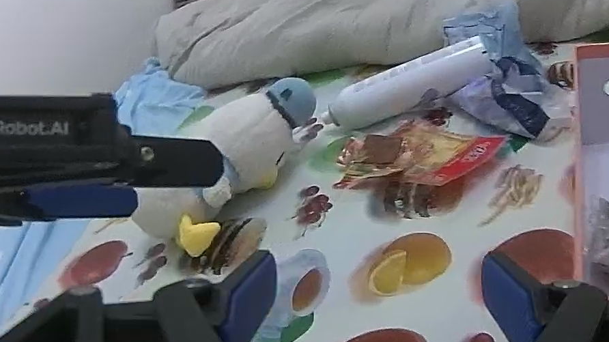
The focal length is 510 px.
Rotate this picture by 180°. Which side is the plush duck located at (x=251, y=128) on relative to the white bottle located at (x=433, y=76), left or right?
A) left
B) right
B)
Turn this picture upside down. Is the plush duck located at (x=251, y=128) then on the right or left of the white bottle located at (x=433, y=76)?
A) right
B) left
A)
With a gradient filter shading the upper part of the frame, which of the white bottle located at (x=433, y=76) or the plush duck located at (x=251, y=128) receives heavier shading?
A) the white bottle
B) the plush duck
A)
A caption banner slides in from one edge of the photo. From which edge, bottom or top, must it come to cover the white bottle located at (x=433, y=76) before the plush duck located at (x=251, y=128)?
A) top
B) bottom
A)
